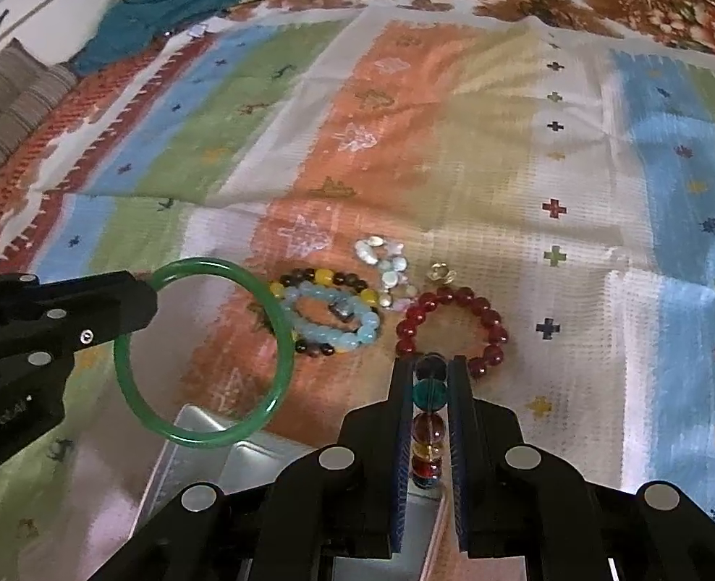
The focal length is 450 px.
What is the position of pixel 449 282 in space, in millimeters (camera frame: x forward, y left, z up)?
(310, -65, 6)

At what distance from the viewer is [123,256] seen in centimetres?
38.0

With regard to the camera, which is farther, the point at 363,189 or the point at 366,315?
the point at 363,189

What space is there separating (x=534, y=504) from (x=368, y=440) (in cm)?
3.6

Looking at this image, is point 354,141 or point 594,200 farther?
point 354,141

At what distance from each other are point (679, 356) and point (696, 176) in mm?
202

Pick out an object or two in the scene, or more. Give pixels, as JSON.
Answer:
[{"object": "multicoloured bead bracelet", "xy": [428, 432]}, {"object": "tin", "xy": [200, 425]}]

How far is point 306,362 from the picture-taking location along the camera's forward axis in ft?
0.98

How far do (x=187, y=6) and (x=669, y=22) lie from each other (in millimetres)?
874

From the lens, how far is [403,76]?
464mm

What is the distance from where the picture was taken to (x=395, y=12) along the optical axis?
56.9 cm

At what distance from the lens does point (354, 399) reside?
0.28m

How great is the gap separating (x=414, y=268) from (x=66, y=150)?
56.0 centimetres

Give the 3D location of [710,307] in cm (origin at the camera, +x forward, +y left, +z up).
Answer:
(24.9, -25.3, -1.6)

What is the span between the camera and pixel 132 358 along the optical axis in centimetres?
31.1

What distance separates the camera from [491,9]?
55.2 centimetres

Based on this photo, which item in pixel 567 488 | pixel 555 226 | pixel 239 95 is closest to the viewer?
pixel 567 488

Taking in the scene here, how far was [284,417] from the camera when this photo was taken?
11.02 inches
